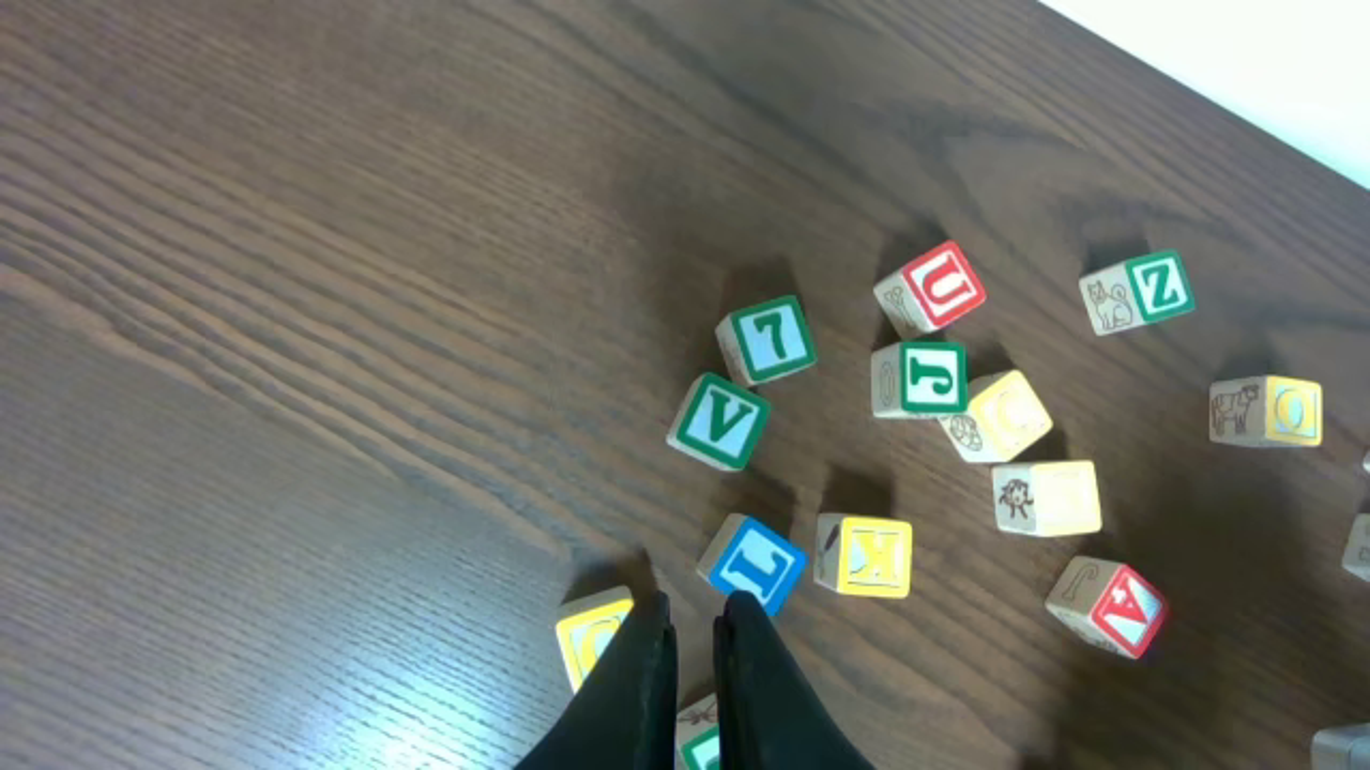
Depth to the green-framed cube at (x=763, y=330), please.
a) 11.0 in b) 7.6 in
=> a)
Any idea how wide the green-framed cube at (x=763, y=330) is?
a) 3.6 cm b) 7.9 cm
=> a)
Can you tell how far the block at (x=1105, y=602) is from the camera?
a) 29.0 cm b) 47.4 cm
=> a)
